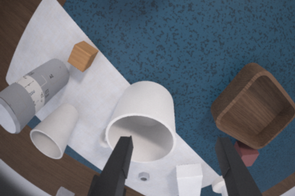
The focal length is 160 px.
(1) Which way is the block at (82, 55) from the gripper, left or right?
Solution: Left
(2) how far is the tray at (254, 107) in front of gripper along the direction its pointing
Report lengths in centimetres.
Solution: Roughly 13.4 cm
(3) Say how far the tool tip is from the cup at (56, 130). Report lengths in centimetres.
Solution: Roughly 19.2 cm
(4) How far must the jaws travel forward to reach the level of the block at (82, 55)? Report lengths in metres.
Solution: Roughly 0.105 m
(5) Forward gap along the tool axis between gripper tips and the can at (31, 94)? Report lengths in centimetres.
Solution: Roughly 3.9 cm
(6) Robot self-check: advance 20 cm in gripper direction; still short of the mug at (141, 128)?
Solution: No
